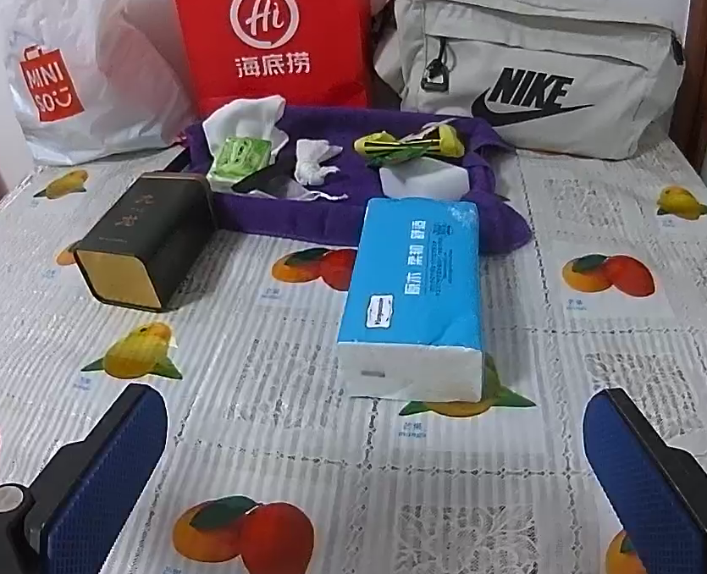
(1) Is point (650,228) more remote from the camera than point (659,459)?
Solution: Yes
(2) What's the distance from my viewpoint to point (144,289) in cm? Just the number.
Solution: 40.2
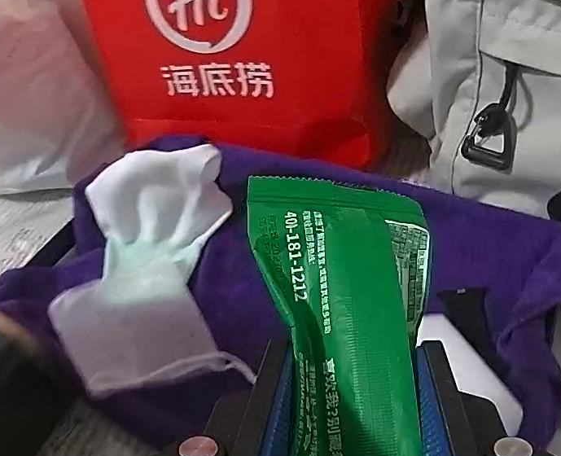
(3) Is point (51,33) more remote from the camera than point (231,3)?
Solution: Yes
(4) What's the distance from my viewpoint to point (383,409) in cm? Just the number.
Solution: 9.8
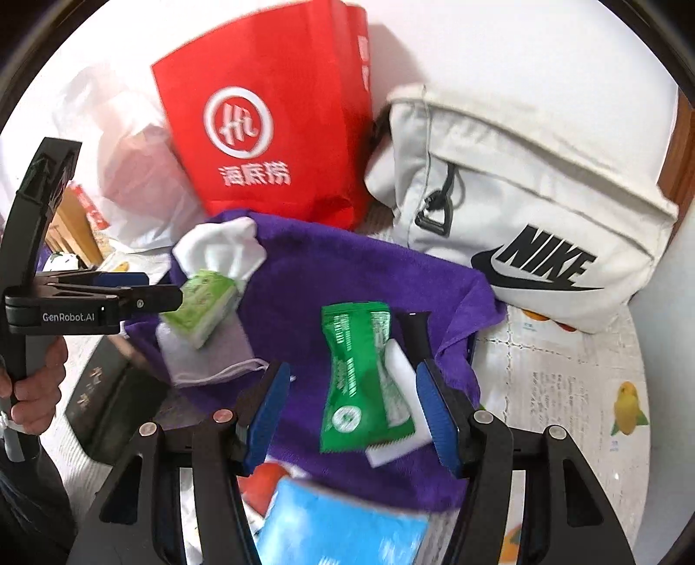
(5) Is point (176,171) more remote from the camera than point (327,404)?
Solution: Yes
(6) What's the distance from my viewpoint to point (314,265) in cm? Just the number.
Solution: 29.0
